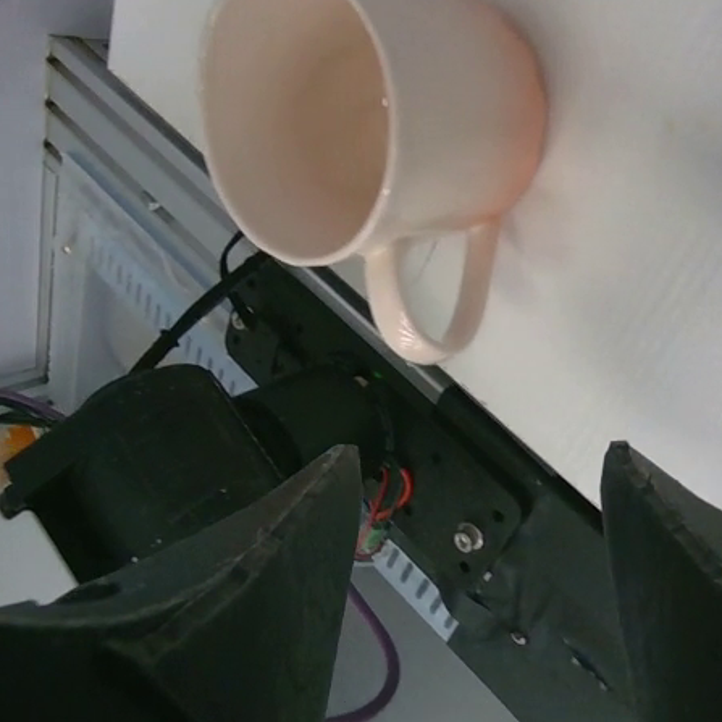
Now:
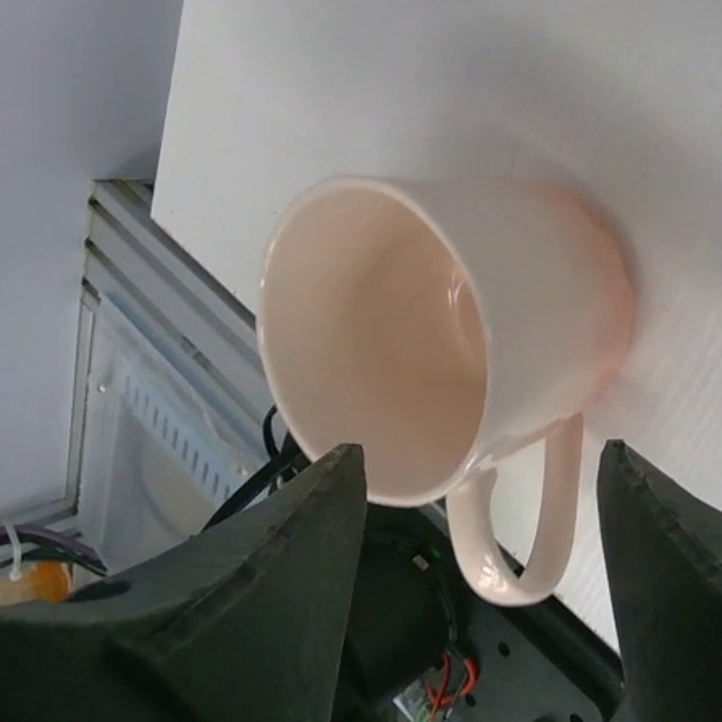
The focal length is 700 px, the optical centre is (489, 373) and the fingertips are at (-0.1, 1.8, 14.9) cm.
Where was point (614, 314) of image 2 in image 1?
[527, 122]
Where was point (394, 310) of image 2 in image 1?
[331, 121]
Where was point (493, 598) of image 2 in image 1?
[411, 356]
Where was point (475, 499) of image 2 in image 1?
[392, 267]
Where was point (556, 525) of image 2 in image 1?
[469, 304]
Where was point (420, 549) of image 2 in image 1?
[361, 371]
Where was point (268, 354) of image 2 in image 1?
[214, 159]
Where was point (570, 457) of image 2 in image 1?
[486, 254]
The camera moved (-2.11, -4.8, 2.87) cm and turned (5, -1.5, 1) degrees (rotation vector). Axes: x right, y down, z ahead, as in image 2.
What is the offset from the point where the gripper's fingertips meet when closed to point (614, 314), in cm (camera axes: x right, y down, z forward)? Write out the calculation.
Match in image 1: (527, 122)
Lens distortion: small
With the camera's turn undone = (527, 122) rotated by (-5, 1.5, -1) degrees = (540, 188)
Disparity in y = 188 - 314 = -126 px
Pixels from centre = 188 - 373 = -185 px
Depth = (focal length * move down - pixels from centre * move ahead) / disparity = (700 * (-4.8) - (-185) * 2.87) / (-126) = (-3360 - (-530.95)) / (-126) = -2829.05 / (-126) = 22.5 cm
Right of the camera = (x - centre x) * depth / focal length = (614 - 489) * 22.5 / 700 = 4.0 cm
Down from the camera = (y - centre y) * depth / focal length = (314 - 373) * 22.5 / 700 = -1.9 cm
Offset = (right, down, depth) - fingertips = (4.0, -1.9, 22.5) - (-0.1, 1.8, 14.9) = (4.1, -3.7, 7.6) cm
Between the fingers? no
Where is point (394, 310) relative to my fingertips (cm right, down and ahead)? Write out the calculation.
Match in image 1: (331, 121)
Lens distortion: small
With the camera's turn undone = (331, 121) rotated by (-5, 1.5, -1) degrees = (350, 192)
Disparity in y = 192 - 310 = -118 px
Pixels from centre = 192 - 373 = -181 px
Depth = (focal length * move down - pixels from centre * move ahead) / disparity = (700 * (-4.8) - (-181) * 2.87) / (-118) = (-3360 - (-519.47)) / (-118) = -2840.53 / (-118) = 24.1 cm
Right of the camera = (x - centre x) * depth / focal length = (394 - 489) * 24.1 / 700 = -3.3 cm
Down from the camera = (y - centre y) * depth / focal length = (310 - 373) * 24.1 / 700 = -2.2 cm
Offset = (right, down, depth) - fingertips = (-3.3, -2.2, 24.1) - (-0.1, 1.8, 14.9) = (-3.2, -4.0, 9.2) cm
Between the fingers? no
